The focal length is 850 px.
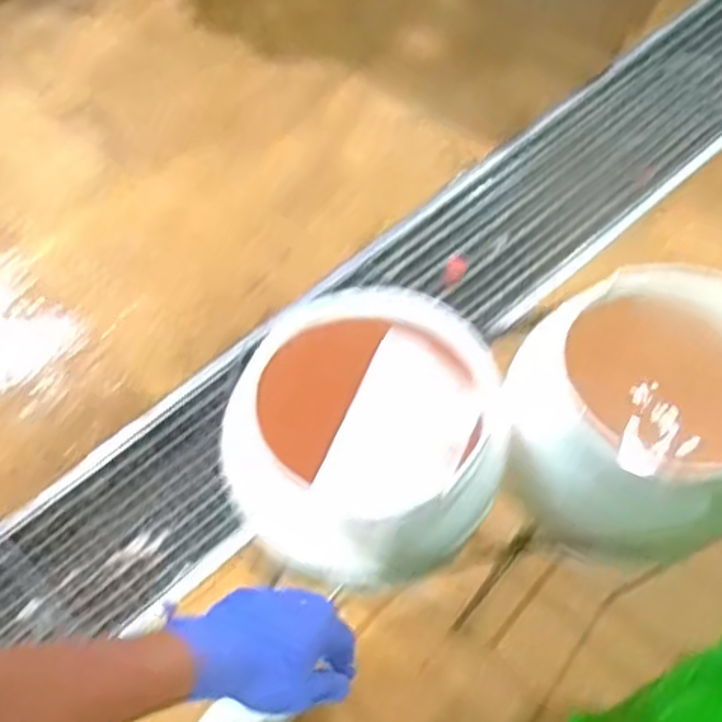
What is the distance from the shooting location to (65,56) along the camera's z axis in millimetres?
1634

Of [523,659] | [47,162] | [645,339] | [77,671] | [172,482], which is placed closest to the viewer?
[77,671]

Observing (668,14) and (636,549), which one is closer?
(636,549)

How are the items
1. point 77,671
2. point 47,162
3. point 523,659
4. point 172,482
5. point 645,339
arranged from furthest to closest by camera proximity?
1. point 47,162
2. point 172,482
3. point 523,659
4. point 645,339
5. point 77,671

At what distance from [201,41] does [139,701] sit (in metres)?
1.435

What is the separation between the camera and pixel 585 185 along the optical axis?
152.8cm

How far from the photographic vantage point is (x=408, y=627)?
47.67 inches

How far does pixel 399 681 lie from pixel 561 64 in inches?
44.00

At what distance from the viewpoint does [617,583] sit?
118.3 centimetres

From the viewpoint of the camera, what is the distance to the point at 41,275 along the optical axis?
1.447 m

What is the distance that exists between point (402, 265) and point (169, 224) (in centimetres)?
40.7

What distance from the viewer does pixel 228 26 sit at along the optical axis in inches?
64.92

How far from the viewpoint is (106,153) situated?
5.079 ft

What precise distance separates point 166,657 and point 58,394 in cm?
100.8

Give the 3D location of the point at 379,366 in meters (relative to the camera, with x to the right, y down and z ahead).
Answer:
(0.017, 0.006, 0.781)

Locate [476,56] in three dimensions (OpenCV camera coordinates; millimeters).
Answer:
(212, -554, 1606)

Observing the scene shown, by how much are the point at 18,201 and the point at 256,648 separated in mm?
1224

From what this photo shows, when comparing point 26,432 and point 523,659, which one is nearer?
point 523,659

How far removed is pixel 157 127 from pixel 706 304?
1137 millimetres

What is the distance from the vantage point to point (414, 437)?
759 mm

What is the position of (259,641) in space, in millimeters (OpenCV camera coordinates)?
(-61, 167, 496)

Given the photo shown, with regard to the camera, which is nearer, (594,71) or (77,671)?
(77,671)

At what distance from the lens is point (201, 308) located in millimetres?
1424
